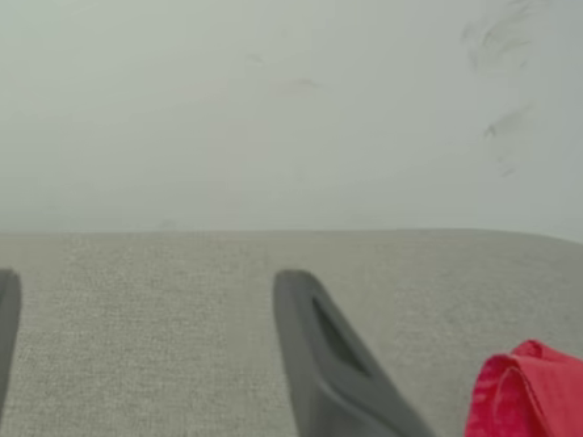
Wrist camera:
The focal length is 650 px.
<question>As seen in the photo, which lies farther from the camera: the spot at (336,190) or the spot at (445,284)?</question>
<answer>The spot at (336,190).</answer>
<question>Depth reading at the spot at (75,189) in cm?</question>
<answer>67.4 cm.</answer>
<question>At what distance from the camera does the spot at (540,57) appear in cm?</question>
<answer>68.6 cm.</answer>
